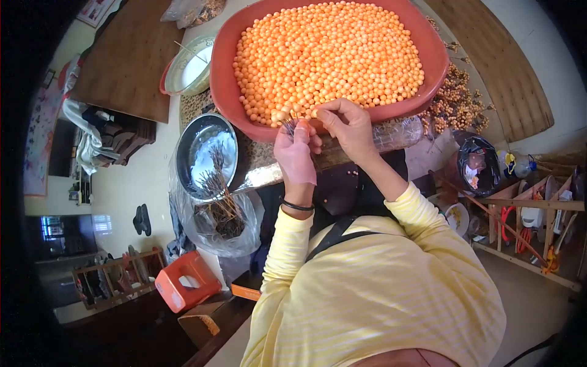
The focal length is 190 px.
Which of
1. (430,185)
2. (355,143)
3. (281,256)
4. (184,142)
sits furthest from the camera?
(430,185)

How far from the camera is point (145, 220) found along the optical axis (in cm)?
105.7

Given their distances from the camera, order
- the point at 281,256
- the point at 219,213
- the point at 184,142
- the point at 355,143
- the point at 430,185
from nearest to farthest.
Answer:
the point at 355,143 < the point at 281,256 < the point at 184,142 < the point at 430,185 < the point at 219,213

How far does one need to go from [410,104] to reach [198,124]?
0.488 m

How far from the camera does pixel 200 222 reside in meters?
0.747

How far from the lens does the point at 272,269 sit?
1.078ft

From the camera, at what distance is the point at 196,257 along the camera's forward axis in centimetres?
89.9

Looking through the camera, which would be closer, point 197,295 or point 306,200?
point 306,200

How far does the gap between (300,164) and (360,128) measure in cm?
11.1

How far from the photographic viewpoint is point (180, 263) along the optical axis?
31.77 inches

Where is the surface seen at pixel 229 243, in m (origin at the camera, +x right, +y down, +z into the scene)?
(-0.380, 0.275, 0.778)

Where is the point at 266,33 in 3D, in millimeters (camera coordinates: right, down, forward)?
(-109, -357, 332)

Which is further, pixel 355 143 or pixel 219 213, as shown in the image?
pixel 219 213

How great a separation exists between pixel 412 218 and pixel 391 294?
0.179 m

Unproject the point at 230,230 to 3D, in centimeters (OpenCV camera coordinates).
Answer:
(-40.6, 23.0, 85.1)

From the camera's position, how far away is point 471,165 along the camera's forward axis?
57.1 cm

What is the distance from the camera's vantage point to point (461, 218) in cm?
64.6

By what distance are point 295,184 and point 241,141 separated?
0.654 ft

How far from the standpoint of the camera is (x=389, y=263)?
0.234m

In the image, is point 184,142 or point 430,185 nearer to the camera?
point 184,142

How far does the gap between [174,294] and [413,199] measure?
111.3 cm

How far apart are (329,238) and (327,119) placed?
0.217m

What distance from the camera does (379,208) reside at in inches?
17.92
